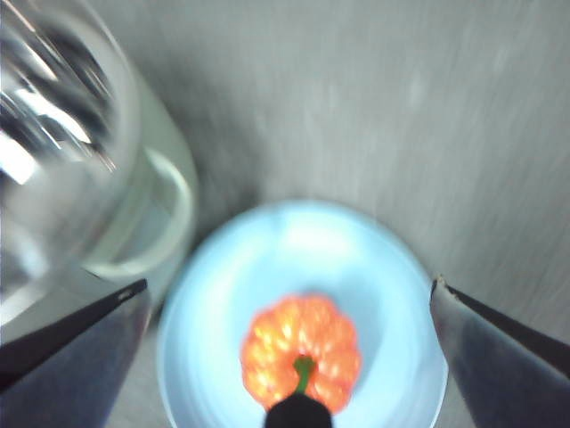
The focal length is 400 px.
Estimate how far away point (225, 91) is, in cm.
38.8
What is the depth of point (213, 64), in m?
0.40
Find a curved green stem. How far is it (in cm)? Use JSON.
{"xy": [304, 365], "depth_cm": 24.1}
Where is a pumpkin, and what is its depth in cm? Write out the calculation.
Position in the image: (299, 348)
Endpoints: (242, 349), (360, 356)
Size in pixels = sqrt((360 - 242)^2 + (356 - 349)^2) = 118 px
True size: about 7.4 cm
Distance = focal length * true size / size in pixels = 400 * 7.4 / 118 = 25.1 cm
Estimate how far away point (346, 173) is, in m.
0.35
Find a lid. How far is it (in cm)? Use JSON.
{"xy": [68, 102], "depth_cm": 32.8}
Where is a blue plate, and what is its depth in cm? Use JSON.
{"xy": [280, 250], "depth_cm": 32.6}
